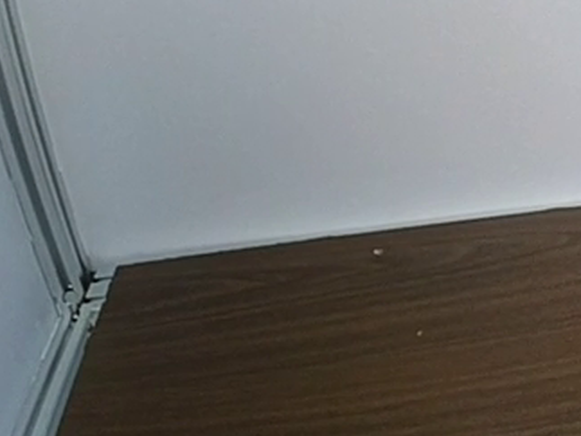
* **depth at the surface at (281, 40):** 0.425 m
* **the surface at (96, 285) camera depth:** 0.453 m
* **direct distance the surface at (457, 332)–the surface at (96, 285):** 0.275 m
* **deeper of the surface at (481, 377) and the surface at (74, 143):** The surface at (74, 143)
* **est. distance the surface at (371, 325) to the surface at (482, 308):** 0.070 m
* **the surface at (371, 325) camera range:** 0.355 m
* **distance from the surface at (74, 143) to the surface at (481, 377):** 0.341 m
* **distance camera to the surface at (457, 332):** 0.335 m
